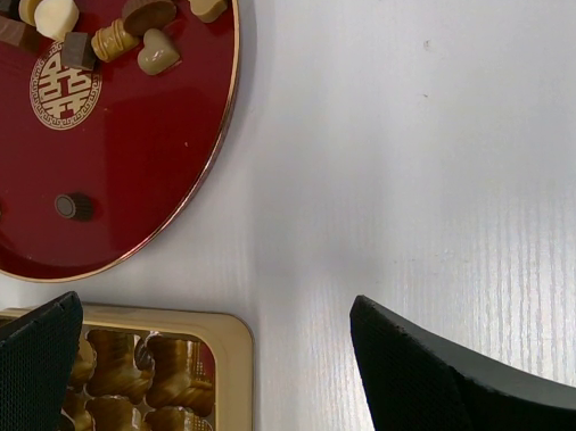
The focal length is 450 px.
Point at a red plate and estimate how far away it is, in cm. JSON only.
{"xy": [121, 137], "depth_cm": 31.9}
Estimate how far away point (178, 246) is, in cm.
30.7
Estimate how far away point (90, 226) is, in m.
0.33
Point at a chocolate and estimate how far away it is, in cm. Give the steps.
Position in the image: (150, 9)
Edge pixels: (124, 21), (172, 2)
Size in the image = sqrt((172 - 124)^2 + (21 - 2)^2) = 52 px
Real size ≈ 3.5 cm
Depth = focal length * real size / size in the image = 450 * 3.5 / 52 = 30.3 cm
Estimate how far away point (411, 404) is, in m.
0.10
